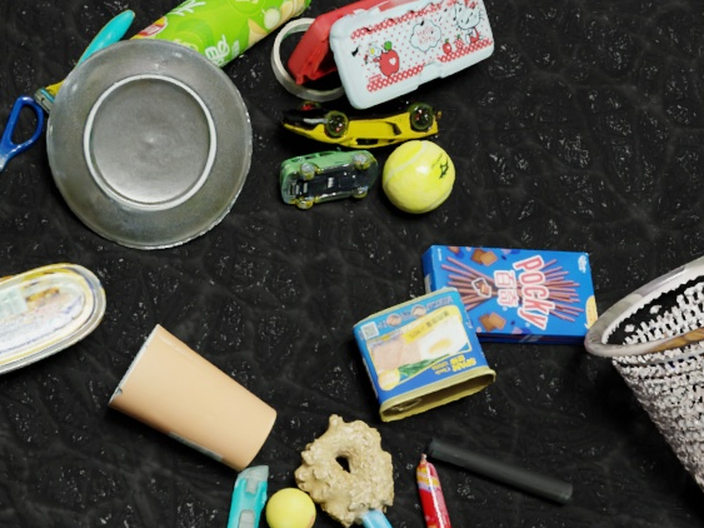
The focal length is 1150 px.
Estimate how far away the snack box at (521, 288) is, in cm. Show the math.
Edge pixels: (426, 290), (595, 298)
Real size parallel to the image plane ≈ 15.4 cm
Size in the image = √((595 − 426)² + (298 − 290)²) = 169 px
Depth = focal length × real size ÷ size in the image = 1150 × 15.4 ÷ 169 = 104.8 cm
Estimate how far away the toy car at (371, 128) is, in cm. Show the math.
Edge pixels: (282, 127), (438, 125)
Real size parallel to the image plane ≈ 14.5 cm
Size in the image = √((438 − 282)² + (127 − 125)²) = 156 px
Depth = focal length × real size ÷ size in the image = 1150 × 14.5 ÷ 156 = 106.9 cm
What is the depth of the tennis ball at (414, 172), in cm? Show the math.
Edge pixels: (381, 179), (455, 178)
Real size parallel to the image plane ≈ 6.8 cm
Size in the image = √((455 − 381)² + (179 − 178)²) = 74 px
Depth = focal length × real size ÷ size in the image = 1150 × 6.8 ÷ 74 = 105.7 cm
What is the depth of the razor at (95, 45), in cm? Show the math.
Edge pixels: (39, 104), (134, 11)
Real size parallel to the image plane ≈ 12.1 cm
Size in the image = √((134 − 39)² + (104 − 11)²) = 133 px
Depth = focal length × real size ÷ size in the image = 1150 × 12.1 ÷ 133 = 104.6 cm
